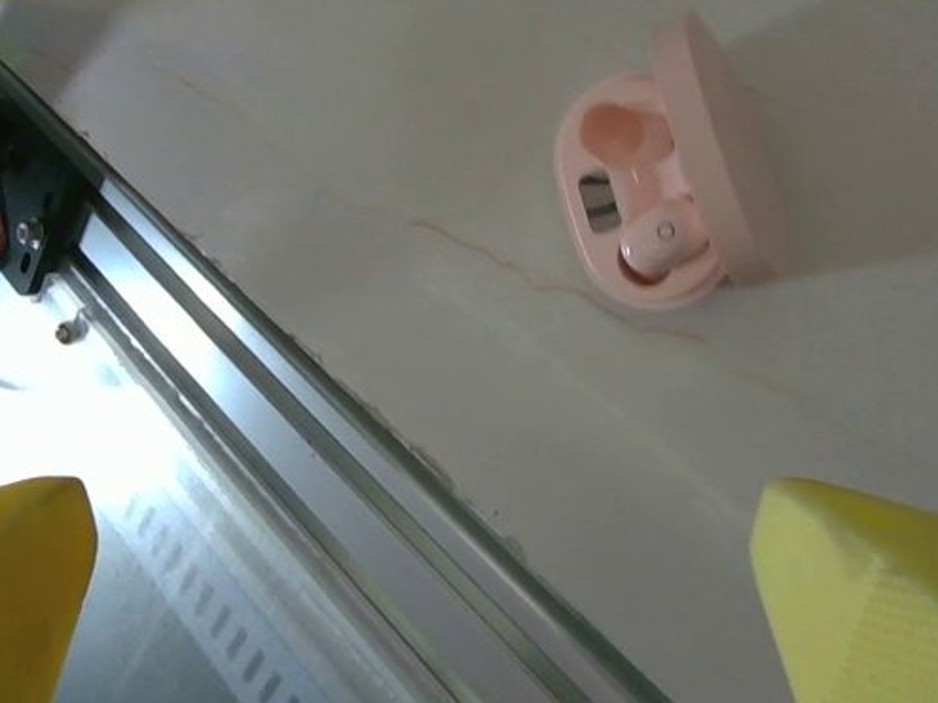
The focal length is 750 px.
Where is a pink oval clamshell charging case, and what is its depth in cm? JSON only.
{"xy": [713, 163], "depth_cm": 13.9}
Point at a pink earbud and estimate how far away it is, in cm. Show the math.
Position in the image: (667, 235)
Endpoints: (647, 213), (678, 265)
Apparent size = √((678 − 647)² + (265 − 213)²) = 61 px
Physical size ≈ 1.4 cm
Depth = focal length × physical size ÷ apparent size = 750 × 1.4 ÷ 61 = 17.2 cm
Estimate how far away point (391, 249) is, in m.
0.246
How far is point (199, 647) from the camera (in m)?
0.303
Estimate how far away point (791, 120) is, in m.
0.179
